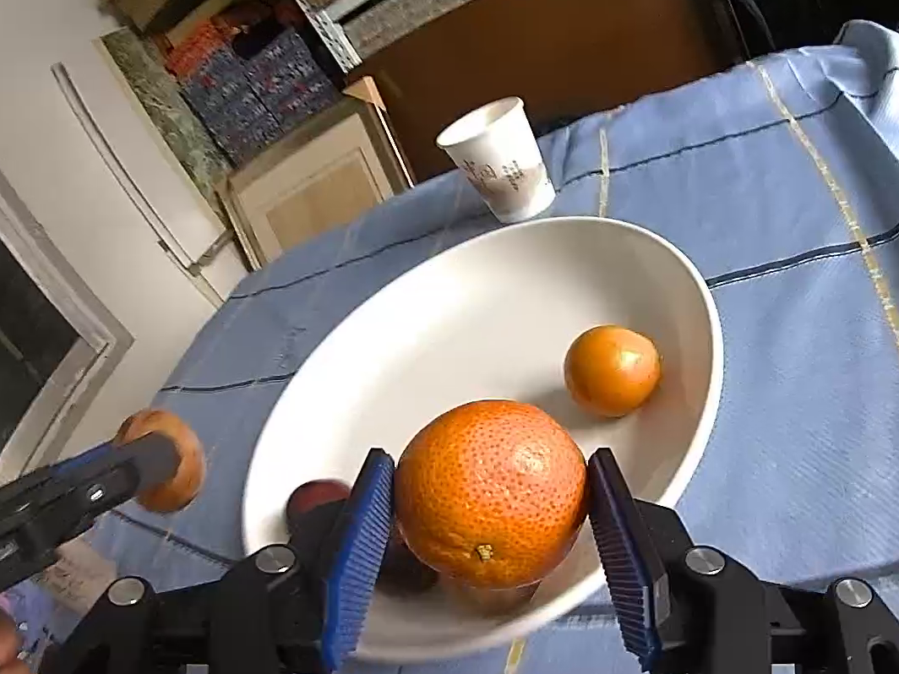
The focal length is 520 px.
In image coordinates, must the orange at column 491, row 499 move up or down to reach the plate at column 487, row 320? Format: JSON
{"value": "up"}
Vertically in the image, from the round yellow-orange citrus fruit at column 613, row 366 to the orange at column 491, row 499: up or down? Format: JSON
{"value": "down"}
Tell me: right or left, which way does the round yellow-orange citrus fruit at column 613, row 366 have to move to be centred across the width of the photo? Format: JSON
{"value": "left"}
